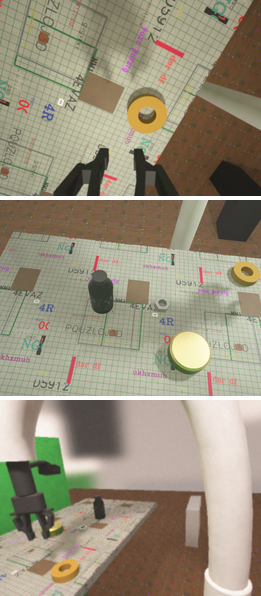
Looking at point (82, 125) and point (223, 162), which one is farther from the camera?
point (223, 162)

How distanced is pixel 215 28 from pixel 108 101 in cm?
21.6

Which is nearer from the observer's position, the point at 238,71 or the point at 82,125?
the point at 82,125

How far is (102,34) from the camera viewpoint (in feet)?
0.777

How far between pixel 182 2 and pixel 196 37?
0.188 feet

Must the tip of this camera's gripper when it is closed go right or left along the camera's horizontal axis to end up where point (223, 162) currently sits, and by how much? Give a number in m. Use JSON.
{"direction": "right", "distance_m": 0.912}

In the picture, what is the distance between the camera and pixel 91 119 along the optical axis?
0.276 metres

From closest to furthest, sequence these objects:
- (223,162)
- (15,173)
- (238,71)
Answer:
(15,173) < (238,71) < (223,162)

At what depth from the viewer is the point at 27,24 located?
0.230 meters

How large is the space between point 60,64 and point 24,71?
62mm

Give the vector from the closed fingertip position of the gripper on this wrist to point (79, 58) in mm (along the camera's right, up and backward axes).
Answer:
(-75, 130, -80)

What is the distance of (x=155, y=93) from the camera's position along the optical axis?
10.45 inches

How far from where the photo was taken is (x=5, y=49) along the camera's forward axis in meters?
0.239

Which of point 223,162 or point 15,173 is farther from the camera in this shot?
point 223,162

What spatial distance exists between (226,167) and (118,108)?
1.572 metres

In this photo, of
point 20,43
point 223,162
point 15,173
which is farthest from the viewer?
point 223,162

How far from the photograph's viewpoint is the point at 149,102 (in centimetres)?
25.0

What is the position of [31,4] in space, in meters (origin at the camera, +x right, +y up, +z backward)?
(-0.150, 0.142, -0.223)

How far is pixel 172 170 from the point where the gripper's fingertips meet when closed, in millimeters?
1518

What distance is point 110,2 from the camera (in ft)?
0.738

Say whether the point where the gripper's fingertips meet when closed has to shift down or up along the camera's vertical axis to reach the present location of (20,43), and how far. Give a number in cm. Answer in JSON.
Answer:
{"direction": "up", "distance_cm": 15.2}

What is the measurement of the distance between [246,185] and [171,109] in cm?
140.4

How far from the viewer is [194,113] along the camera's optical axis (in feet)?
4.279

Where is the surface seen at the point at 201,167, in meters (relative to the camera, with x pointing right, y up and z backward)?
(0.708, -0.691, -1.464)

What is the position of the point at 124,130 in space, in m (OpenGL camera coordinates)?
(-0.012, -0.064, -0.285)

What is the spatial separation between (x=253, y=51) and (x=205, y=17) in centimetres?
129.6

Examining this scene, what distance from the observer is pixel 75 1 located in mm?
223
